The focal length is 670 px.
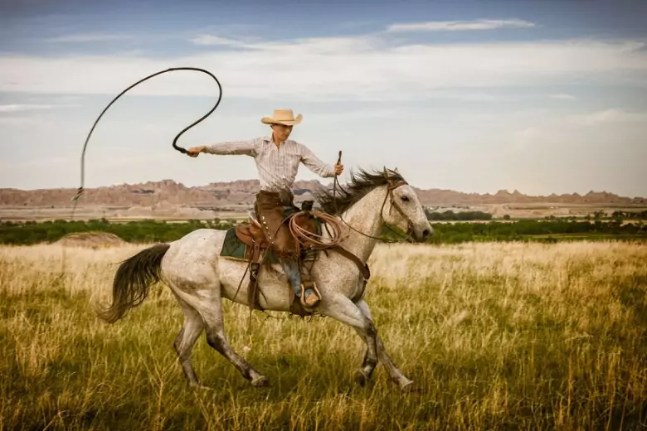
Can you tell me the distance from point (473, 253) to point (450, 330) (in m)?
15.4

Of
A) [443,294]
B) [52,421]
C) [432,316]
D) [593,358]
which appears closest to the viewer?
[52,421]

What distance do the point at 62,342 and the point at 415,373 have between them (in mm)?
4672

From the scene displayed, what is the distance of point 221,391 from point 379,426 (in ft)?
6.97

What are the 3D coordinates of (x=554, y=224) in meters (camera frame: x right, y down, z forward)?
(20.44, 0.77, 59.03)

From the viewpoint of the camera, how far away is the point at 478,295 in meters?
13.4

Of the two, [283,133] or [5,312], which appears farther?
[5,312]

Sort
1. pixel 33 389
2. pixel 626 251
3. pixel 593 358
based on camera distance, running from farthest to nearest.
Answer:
pixel 626 251, pixel 593 358, pixel 33 389

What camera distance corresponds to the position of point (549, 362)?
8.66 meters

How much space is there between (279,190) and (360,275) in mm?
1343

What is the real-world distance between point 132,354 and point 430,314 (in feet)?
18.2

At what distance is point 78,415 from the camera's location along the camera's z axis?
20.3ft

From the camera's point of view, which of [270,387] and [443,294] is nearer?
[270,387]

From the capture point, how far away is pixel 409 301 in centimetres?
1273

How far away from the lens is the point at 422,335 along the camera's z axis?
9.87 m

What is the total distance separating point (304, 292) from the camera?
7242 mm

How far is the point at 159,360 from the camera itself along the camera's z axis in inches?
336

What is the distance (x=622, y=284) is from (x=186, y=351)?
1119cm

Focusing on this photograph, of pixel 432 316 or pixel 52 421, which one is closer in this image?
pixel 52 421

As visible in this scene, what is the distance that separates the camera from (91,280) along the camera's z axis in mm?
15156

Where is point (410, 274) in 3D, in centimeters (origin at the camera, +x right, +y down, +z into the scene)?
(223, 152, 1712)

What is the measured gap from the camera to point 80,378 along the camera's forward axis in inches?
303

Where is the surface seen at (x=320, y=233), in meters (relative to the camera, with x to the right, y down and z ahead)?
(-0.03, 0.20, 7.66)
